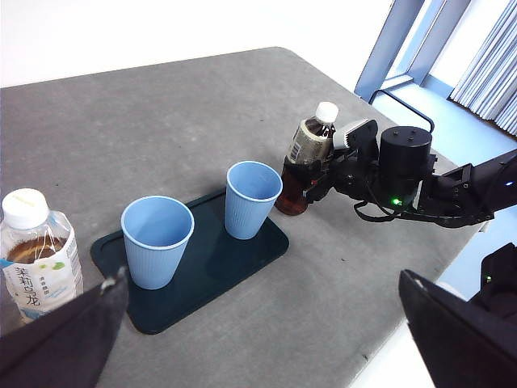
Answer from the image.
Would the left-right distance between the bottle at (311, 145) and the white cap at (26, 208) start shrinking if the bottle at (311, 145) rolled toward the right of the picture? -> no
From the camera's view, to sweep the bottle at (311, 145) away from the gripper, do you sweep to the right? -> yes
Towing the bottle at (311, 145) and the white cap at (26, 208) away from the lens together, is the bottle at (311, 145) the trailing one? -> no
